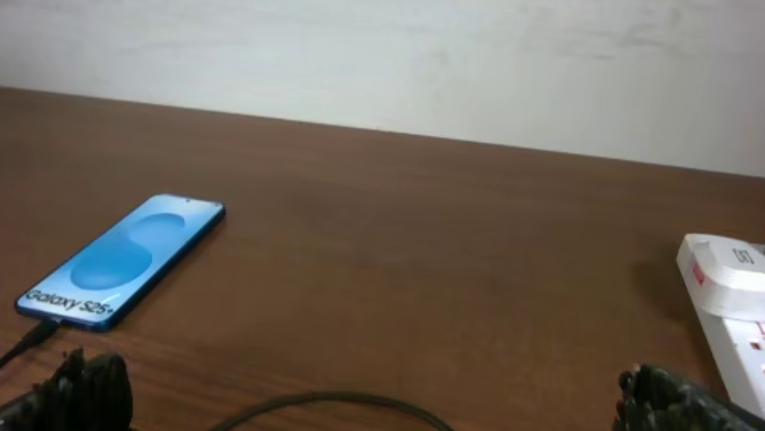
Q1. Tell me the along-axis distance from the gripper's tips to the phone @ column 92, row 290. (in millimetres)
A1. 222 mm from the fingertips.

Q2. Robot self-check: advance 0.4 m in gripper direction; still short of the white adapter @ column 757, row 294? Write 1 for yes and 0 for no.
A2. 0

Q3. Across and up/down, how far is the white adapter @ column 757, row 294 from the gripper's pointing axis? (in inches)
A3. Move the gripper 8.9 in right and 4.5 in down.

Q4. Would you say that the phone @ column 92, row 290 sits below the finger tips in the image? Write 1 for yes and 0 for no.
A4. 0.

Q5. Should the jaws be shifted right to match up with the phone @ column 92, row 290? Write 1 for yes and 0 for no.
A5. 0

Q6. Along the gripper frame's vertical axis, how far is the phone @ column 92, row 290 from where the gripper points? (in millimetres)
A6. The gripper's vertical error to the phone @ column 92, row 290, expressed in its own frame, is 137 mm down.

